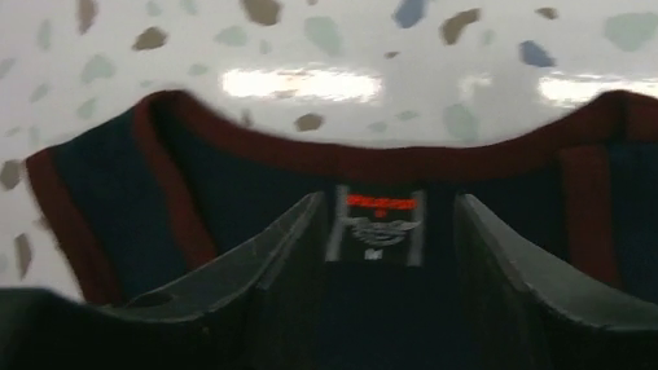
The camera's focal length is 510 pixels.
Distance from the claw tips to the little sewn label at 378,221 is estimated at 3.2 inches.
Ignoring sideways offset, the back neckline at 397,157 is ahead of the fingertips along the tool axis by 2.3 inches.
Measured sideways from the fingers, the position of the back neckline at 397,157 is 0.1 inches right.
